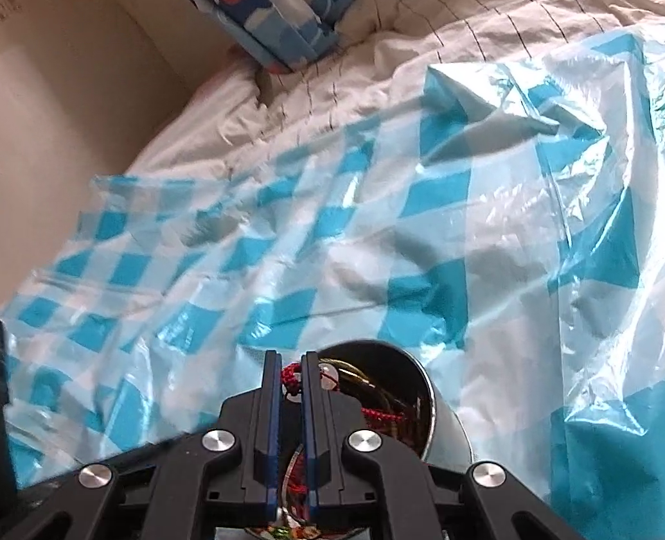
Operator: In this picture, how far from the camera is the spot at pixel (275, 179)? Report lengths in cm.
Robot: 51.3 centimetres
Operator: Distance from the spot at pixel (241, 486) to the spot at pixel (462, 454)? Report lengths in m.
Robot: 0.104 metres
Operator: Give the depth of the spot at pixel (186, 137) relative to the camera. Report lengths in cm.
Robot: 68.8 centimetres
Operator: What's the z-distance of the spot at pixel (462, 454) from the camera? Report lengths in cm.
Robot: 13.9 centimetres
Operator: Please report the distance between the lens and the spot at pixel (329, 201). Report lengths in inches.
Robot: 15.5 inches
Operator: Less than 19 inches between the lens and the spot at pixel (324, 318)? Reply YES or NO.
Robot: YES
